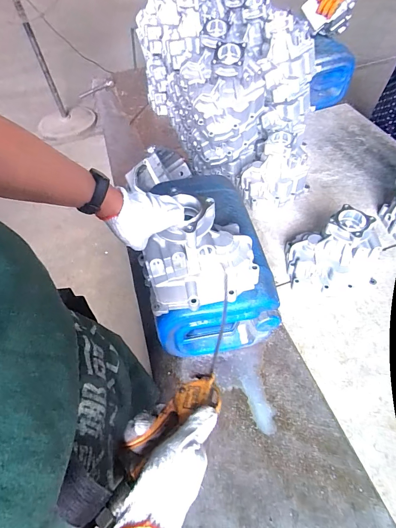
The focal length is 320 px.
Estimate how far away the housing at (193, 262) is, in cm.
59.9
